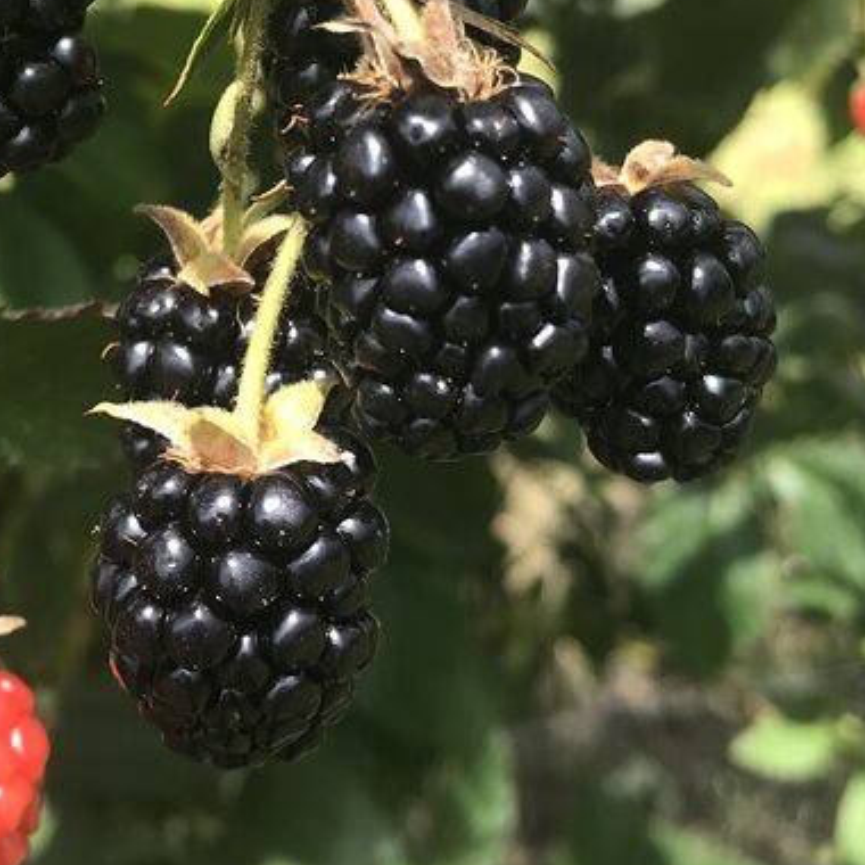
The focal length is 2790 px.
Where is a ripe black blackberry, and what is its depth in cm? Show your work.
Pixel: (447, 251)
Edge pixels: (424, 78), (470, 451)
Size in the image = √((470 - 424)² + (451 - 78)²) = 376 px
Real size ≈ 2.6 cm
Distance from the camera = focal length · real size / size in the image = 2790 · 2.6 / 376 = 19.3 cm
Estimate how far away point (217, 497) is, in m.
0.21
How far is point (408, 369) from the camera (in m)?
0.19
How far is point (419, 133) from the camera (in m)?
0.19
